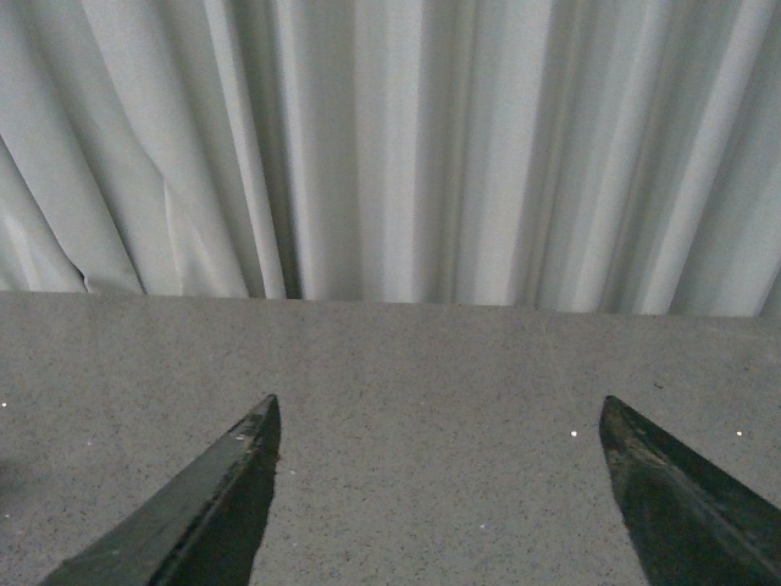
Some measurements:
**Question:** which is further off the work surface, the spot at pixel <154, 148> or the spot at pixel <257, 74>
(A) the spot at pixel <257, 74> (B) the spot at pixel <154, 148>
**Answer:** A

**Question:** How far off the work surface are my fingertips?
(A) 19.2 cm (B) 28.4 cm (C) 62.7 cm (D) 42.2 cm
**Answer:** B

